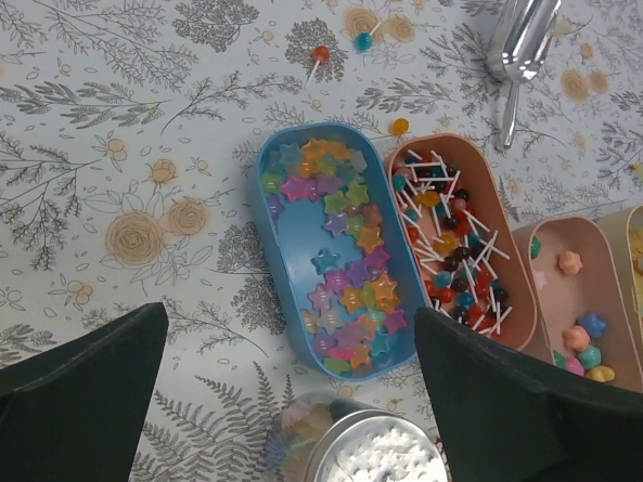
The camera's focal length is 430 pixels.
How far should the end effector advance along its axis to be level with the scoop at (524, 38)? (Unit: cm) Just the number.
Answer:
34.5
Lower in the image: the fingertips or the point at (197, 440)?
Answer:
the point at (197, 440)
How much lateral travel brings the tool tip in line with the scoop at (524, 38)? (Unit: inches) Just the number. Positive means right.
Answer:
8.7
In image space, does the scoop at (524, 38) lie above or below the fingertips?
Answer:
above
